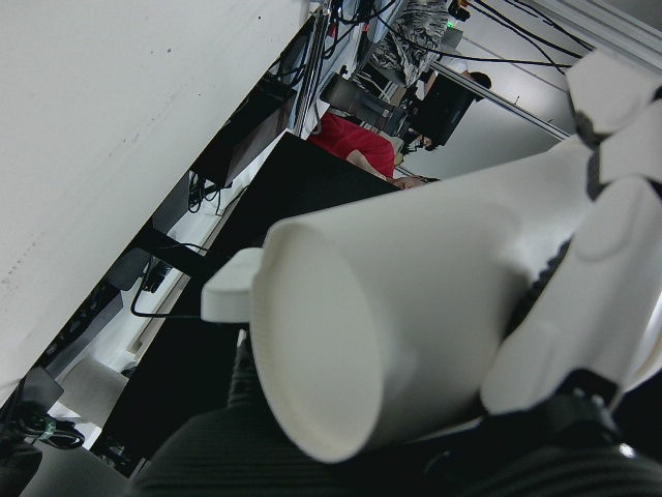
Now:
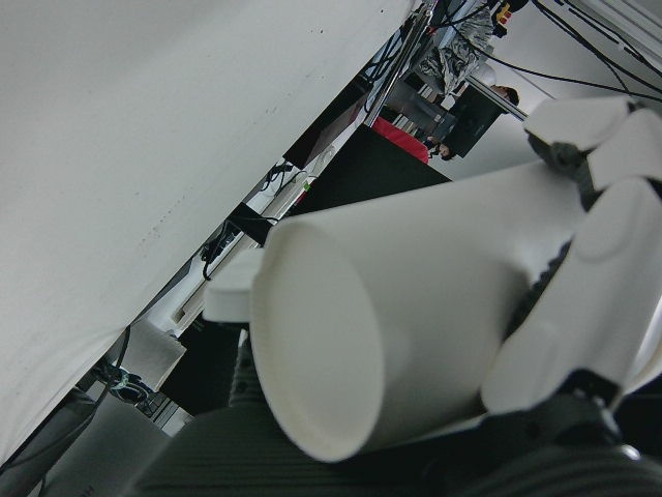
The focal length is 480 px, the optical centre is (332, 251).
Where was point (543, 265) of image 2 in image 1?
moved
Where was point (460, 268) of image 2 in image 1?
moved
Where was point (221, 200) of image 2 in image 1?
[77, 241]
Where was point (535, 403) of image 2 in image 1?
on the gripper
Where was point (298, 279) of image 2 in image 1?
moved
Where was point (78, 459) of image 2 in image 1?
out of view
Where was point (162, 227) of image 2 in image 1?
out of view
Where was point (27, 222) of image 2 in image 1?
out of view
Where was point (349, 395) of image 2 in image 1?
moved
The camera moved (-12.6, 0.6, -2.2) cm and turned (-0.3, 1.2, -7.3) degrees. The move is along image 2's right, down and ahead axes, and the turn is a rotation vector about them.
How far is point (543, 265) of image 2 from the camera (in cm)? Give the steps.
Match in image 1: it moved, so can't triangulate
Depth by eye ≈ 9.6 cm
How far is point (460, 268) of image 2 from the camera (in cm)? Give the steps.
Match in image 1: it moved, so can't triangulate
Depth by eye ≈ 8.8 cm
